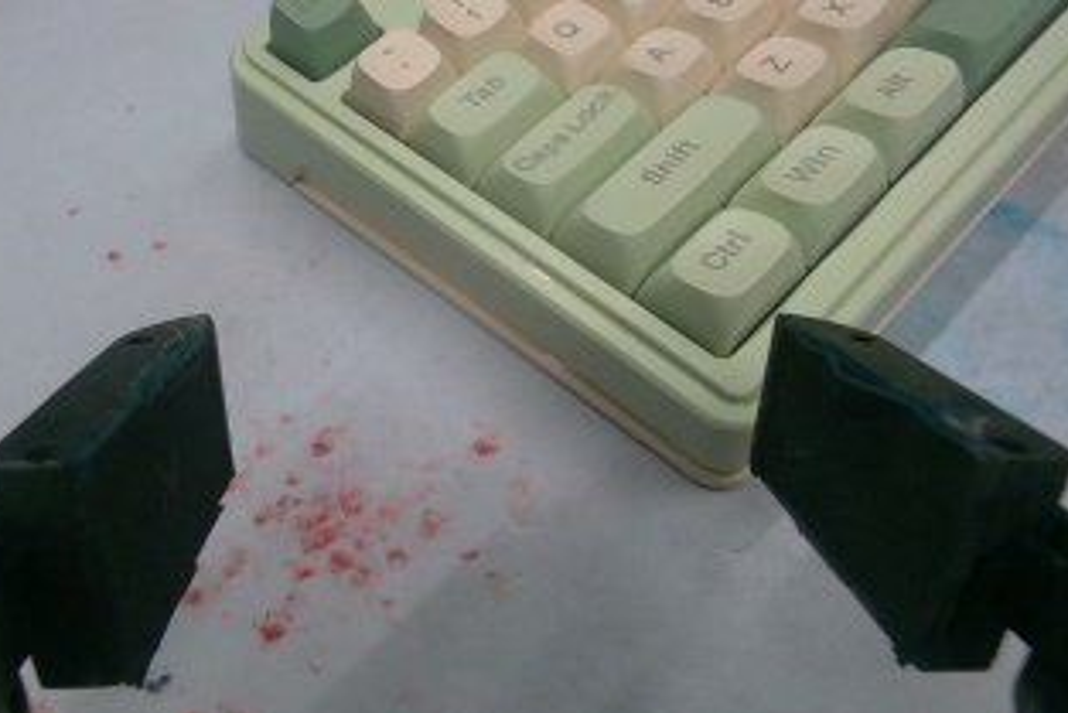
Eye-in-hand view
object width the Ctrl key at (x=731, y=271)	2.2 cm.
